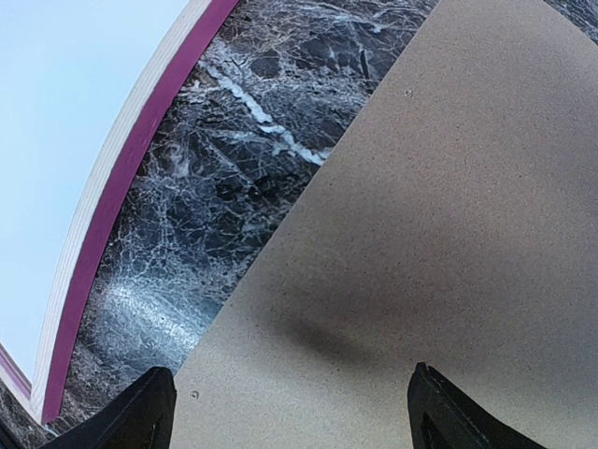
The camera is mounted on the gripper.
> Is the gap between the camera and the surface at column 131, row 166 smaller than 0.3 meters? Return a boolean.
True
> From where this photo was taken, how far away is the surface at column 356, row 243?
0.133 meters
